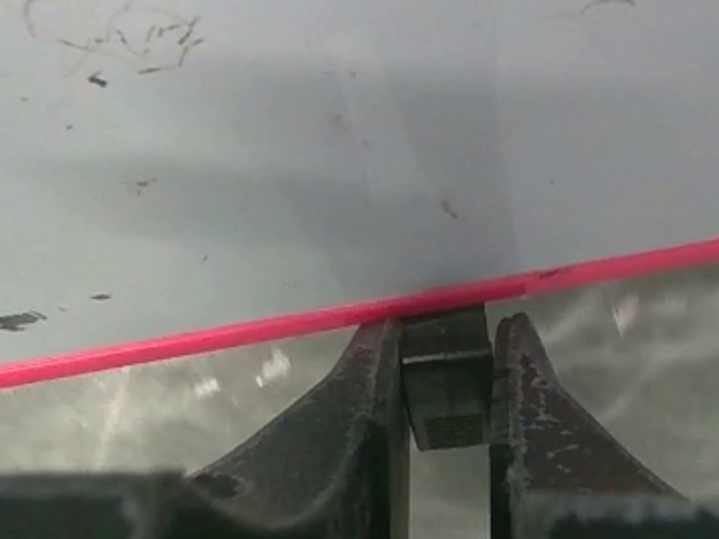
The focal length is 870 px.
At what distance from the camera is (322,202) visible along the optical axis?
0.149 m

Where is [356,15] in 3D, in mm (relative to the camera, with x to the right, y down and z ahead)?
(0, -41, 139)

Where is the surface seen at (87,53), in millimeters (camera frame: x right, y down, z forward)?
(-42, -34, 144)

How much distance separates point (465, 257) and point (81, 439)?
0.261 ft

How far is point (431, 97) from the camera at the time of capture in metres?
0.142

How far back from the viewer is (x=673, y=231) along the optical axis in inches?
5.74

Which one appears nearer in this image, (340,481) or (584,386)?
(340,481)

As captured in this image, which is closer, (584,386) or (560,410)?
(560,410)

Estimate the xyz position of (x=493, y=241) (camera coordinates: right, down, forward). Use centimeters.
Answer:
(2.3, -0.5, 14.9)

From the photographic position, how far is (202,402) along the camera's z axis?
170mm

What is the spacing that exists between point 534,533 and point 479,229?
11.7cm

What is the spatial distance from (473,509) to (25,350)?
4.46 inches

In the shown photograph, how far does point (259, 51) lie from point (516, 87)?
1.64 inches

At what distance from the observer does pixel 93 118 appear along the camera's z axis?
0.147 metres

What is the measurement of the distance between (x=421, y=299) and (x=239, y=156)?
39mm

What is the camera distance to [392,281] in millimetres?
153

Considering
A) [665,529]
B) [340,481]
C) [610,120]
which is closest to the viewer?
[665,529]

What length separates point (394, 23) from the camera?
139 mm

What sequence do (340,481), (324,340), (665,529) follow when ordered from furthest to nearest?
(324,340), (340,481), (665,529)

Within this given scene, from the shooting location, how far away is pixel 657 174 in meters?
0.143

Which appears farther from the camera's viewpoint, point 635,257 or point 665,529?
point 635,257

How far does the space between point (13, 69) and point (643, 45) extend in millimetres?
101

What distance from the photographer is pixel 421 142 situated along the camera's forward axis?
144 mm
